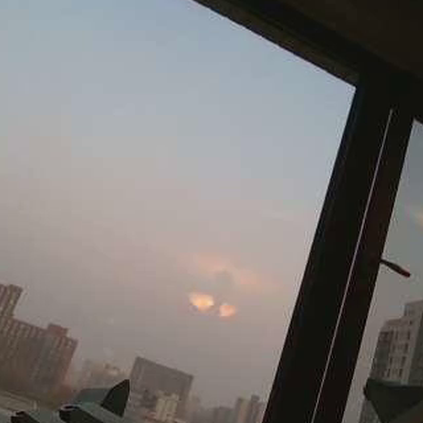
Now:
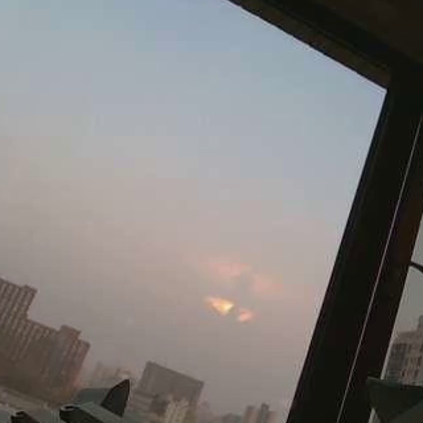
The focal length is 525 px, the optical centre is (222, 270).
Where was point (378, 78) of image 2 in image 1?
[348, 76]
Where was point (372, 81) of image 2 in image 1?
[341, 79]
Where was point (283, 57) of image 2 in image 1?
[257, 57]
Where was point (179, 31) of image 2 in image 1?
[154, 32]
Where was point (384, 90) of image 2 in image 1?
[353, 88]
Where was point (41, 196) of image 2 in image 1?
[21, 198]
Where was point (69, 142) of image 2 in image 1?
[48, 144]
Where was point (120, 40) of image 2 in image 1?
[96, 42]
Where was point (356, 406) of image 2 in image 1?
[336, 396]
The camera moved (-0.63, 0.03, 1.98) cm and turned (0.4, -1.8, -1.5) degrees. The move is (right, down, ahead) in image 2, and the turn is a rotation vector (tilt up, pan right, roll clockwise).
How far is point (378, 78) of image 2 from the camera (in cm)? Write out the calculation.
Same point in image 1: (348, 76)
Lens distortion: small
Corrected for the turn = (348, 76) rotated by (-0.4, 1.8, 1.5) degrees = (370, 82)
Disparity in x = 370 - 378 = -8 px, too small to triangulate
Depth: about 104.9 cm
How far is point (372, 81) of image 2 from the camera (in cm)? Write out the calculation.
Same point in image 1: (341, 79)
Lens distortion: small
Corrected for the turn = (341, 79) rotated by (-0.4, 1.8, 1.5) degrees = (363, 85)
Disparity in x = 363 - 372 = -9 px, too small to triangulate
Depth: about 105.0 cm
